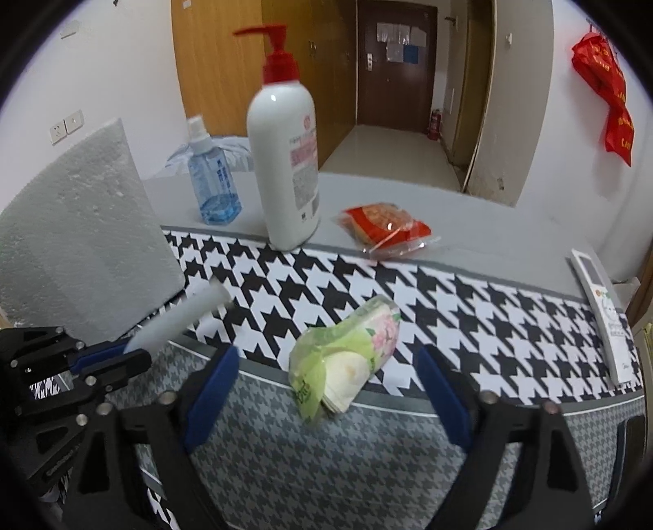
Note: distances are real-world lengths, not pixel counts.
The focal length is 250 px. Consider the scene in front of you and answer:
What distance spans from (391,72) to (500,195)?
2621 millimetres

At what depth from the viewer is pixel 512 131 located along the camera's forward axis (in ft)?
2.865

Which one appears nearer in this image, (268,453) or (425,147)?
(268,453)

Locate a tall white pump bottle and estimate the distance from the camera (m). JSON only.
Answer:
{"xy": [285, 171], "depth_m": 0.174}

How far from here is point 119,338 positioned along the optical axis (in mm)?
166

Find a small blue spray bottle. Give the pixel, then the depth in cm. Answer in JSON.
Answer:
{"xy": [212, 179], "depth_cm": 23.3}

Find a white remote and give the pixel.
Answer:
(604, 318)

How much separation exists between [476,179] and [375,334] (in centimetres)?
186.7

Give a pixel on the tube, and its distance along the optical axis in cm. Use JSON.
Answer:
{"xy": [183, 318], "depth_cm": 13.9}

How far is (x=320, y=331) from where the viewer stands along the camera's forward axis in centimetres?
13.4

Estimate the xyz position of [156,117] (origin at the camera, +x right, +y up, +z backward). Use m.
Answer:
(-0.920, 0.865, -0.906)

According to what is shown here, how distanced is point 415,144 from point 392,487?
319.3 centimetres

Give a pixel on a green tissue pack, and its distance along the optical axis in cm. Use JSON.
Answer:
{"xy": [347, 359], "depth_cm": 12.2}

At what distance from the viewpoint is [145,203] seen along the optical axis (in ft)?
0.452

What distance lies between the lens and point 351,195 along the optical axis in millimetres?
295

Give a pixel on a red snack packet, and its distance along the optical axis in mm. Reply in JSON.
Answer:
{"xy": [386, 226], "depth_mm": 215}

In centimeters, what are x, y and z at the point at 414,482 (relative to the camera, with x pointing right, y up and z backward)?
(5.1, -11.9, -10.1)

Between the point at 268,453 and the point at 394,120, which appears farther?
the point at 394,120

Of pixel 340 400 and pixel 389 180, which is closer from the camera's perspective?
pixel 340 400

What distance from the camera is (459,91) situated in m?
1.747

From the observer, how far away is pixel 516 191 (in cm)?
90.0

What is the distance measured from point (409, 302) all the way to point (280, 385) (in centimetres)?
11.5

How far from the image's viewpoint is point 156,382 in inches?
5.66
